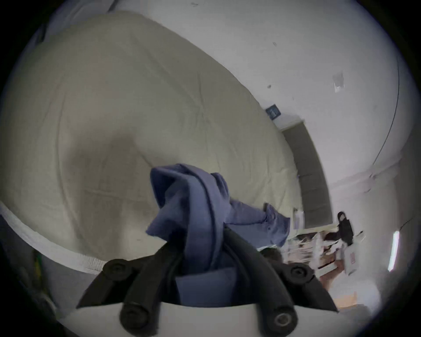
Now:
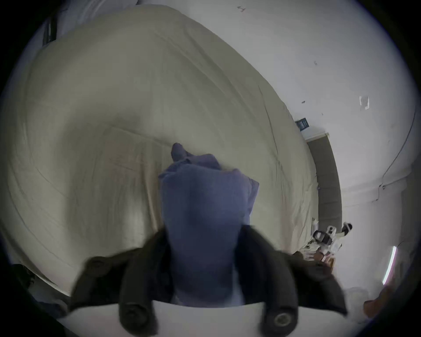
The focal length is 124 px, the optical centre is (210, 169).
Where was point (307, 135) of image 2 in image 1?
[280, 124]
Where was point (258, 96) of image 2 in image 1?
[192, 67]
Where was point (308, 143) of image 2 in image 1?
[282, 132]
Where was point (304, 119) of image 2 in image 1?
[274, 106]
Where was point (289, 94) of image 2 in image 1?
[251, 79]
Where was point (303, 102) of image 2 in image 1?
[269, 86]
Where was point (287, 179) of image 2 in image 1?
[224, 137]
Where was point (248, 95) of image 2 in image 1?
[172, 63]
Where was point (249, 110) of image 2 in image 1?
[165, 69]
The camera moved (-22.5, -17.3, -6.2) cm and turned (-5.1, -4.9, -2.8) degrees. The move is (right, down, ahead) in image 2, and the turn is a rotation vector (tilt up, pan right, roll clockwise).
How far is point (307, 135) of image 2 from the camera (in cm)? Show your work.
Same point in image 1: (280, 124)
Lens distortion: too large to triangulate
Depth ≈ 122.4 cm
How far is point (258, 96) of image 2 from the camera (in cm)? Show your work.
Same point in image 1: (192, 67)
Lens distortion: too large to triangulate
Depth ≈ 44.8 cm
